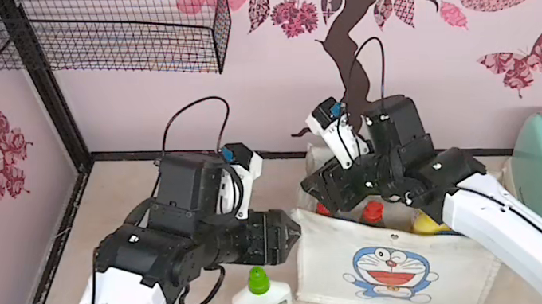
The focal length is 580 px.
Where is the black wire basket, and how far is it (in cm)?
(168, 1), 95.9 cm
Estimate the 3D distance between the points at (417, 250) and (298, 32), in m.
0.491
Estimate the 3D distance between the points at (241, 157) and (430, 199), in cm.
23.3
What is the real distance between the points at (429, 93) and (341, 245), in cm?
48.0
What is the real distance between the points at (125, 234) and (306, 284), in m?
0.469
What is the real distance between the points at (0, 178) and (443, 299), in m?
0.778
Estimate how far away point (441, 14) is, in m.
1.053
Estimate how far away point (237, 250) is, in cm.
67.6
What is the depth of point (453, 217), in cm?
64.6
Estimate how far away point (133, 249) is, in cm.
53.9
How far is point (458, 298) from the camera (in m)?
0.947
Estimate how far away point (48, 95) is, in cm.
110.7
